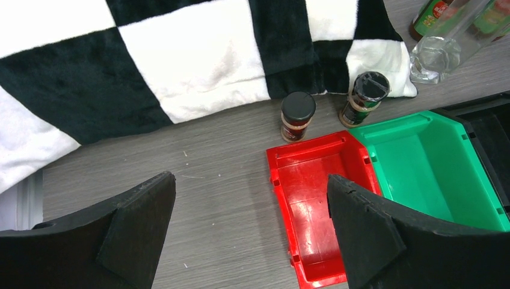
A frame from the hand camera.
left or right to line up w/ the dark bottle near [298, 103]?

It's right for the dark bottle near [298, 103].

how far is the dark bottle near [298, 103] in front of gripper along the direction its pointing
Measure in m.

It's 0.157m.

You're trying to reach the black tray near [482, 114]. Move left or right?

Right, no doubt.

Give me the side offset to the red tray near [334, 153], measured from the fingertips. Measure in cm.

Just about 12.2cm to the right.

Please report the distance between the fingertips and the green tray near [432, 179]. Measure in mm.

My estimate: 344mm.

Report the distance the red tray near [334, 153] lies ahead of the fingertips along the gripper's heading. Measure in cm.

16.0cm.

